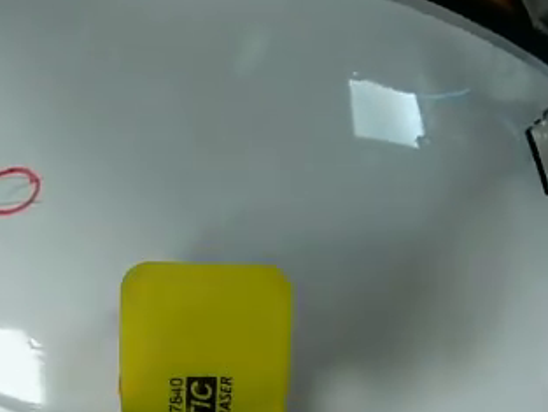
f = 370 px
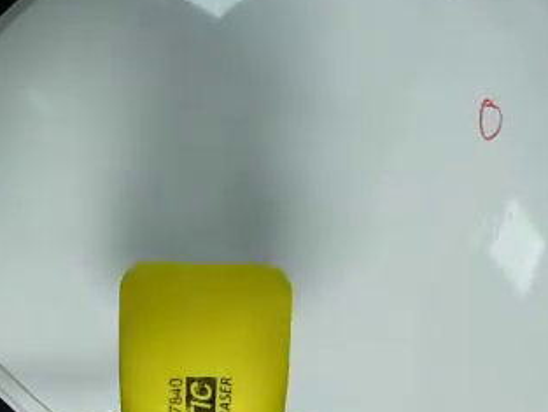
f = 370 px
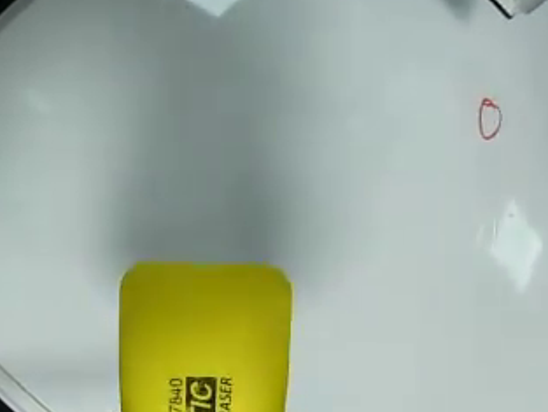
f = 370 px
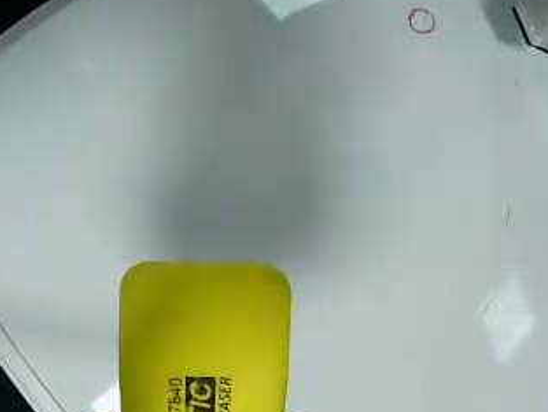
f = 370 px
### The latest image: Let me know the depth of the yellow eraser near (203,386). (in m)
~0.084 meters

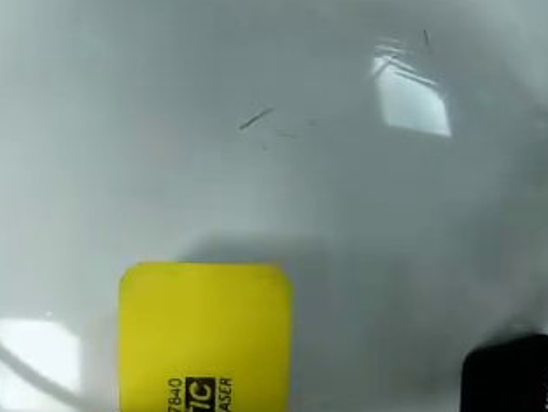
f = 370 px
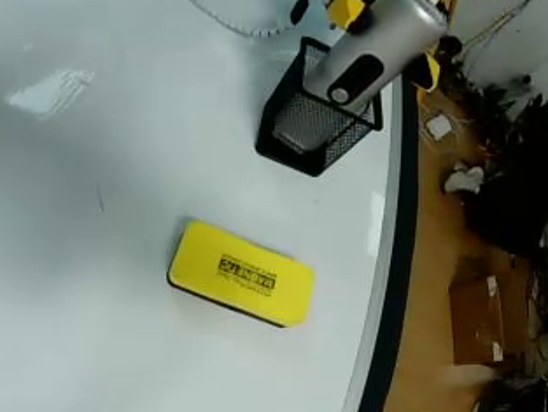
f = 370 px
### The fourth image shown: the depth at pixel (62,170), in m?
~0.186 meters

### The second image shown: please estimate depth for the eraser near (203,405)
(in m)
~0.082 meters

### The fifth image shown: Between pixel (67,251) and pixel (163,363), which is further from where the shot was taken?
Pixel (67,251)

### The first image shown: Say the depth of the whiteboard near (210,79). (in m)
~0.168 meters

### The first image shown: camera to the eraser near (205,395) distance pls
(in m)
~0.084 meters

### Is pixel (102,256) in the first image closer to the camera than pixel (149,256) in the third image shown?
Yes

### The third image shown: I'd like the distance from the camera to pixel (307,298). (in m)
~0.196 meters

